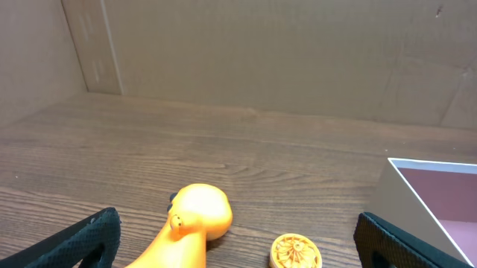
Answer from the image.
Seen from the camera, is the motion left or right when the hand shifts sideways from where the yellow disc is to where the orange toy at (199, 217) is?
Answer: left
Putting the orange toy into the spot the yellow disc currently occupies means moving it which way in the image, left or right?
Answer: right
